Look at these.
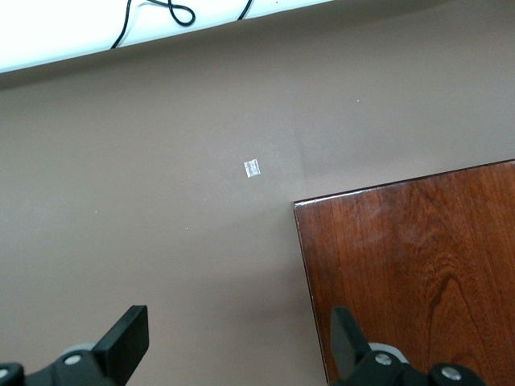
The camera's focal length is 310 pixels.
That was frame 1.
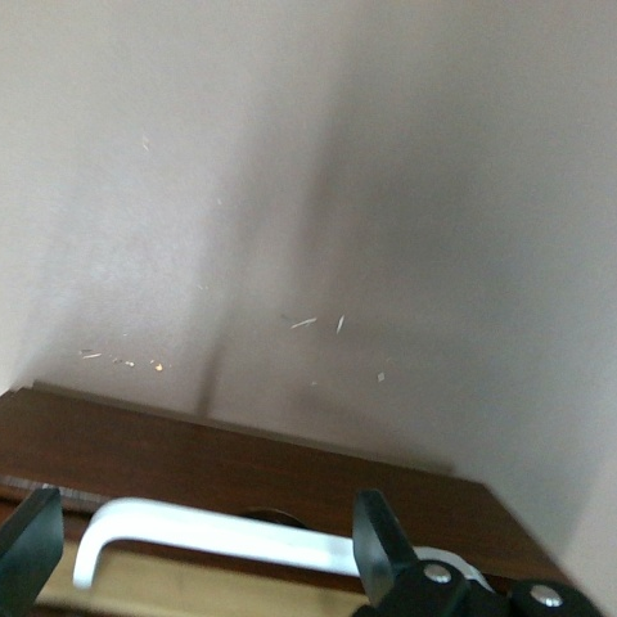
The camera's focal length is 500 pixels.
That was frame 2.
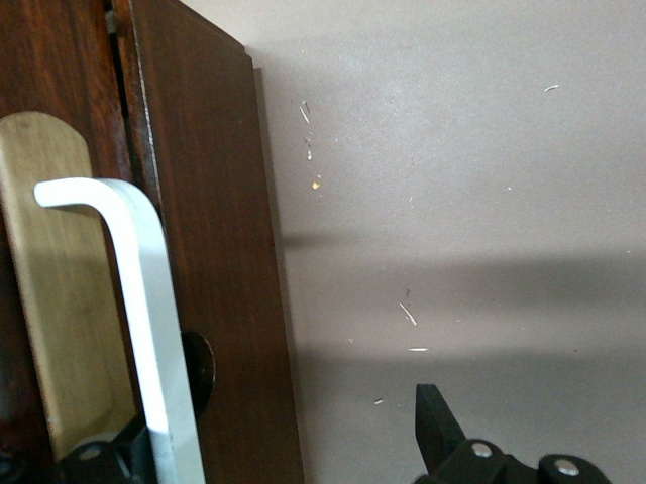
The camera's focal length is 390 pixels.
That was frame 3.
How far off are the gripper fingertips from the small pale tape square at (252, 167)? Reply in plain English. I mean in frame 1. The gap is 0.426 m.
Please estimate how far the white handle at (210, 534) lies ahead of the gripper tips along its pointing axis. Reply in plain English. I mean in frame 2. 0.016 m or so.
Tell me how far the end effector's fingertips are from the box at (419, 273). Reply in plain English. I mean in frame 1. 0.267 m in a straight line.
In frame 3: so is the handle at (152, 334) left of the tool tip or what Yes
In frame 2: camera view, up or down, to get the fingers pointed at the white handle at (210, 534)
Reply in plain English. The answer is down.
